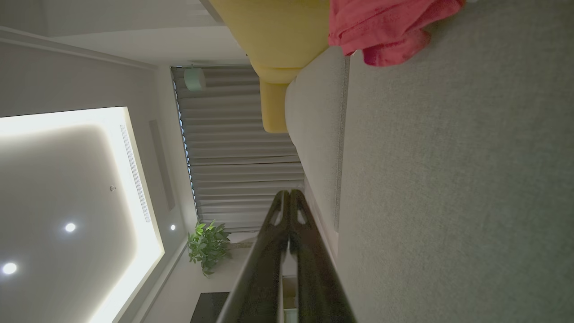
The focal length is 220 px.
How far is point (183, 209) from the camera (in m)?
4.017
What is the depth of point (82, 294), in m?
1.909
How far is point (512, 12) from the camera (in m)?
0.099
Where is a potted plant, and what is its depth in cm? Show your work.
Location: (208, 247)
Opposite edges: (188, 249), (229, 247)
Size in the image = sqrt((229 - 188)**2 + (249 - 247)**2) = 41 px
True size ~ 60.0 cm
Distance from the camera = focal length * true size / size in the image = 220 * 60.0 / 41 = 322.0 cm
